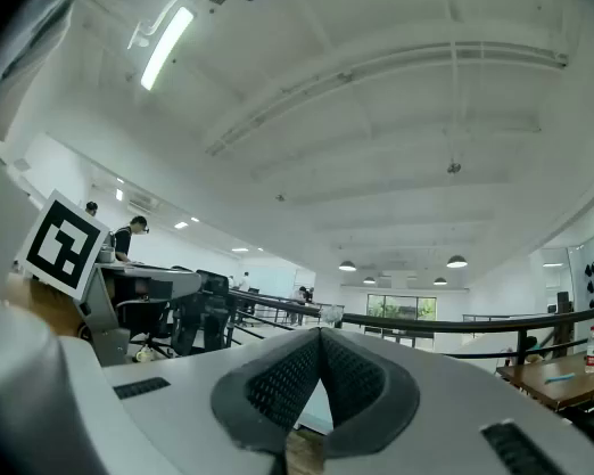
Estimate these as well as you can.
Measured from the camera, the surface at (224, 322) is 142 centimetres away.
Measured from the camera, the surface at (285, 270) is 642 centimetres away.
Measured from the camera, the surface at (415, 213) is 340 centimetres away.
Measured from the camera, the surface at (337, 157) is 282 centimetres away.
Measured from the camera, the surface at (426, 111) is 157 centimetres away.
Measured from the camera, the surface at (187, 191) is 321 centimetres away.
